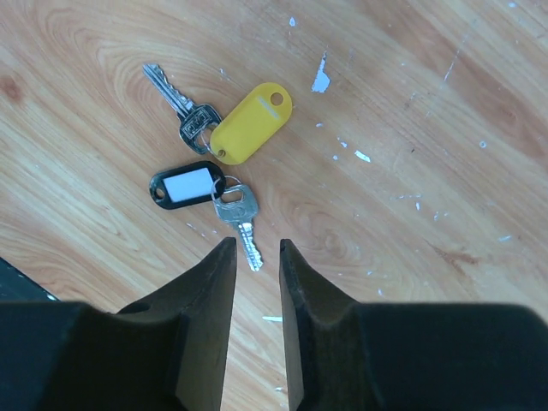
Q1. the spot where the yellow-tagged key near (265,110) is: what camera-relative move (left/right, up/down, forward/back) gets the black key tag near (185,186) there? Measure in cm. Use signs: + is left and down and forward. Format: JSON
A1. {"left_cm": -4.4, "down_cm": -3.6, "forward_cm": -1.9}

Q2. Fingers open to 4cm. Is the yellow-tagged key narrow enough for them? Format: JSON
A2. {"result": true}

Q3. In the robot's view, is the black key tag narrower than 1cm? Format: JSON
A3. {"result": false}

